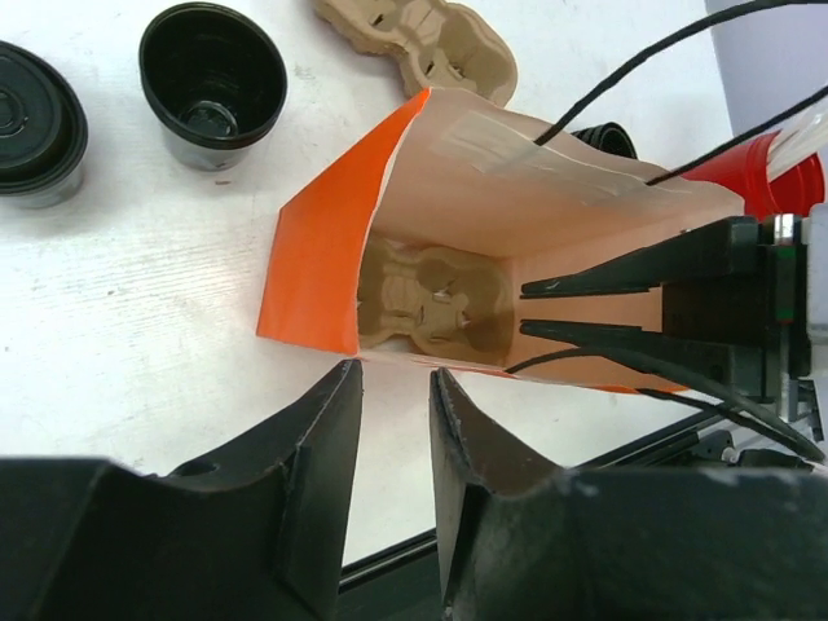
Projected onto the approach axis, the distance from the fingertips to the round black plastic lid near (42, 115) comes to 18.2 cm.
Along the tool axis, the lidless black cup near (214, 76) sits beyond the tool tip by 29.7 cm.
